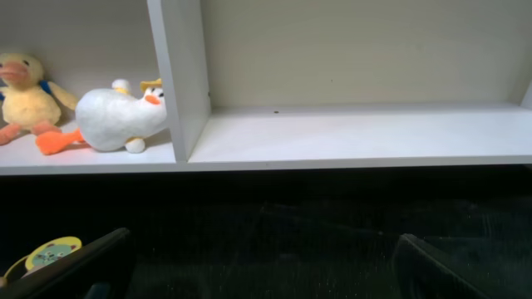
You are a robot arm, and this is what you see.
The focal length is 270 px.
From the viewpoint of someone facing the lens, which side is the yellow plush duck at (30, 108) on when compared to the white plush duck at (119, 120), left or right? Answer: right
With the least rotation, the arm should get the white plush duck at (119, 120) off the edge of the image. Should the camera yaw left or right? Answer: right
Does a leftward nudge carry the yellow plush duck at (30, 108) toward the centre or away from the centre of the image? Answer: away from the centre
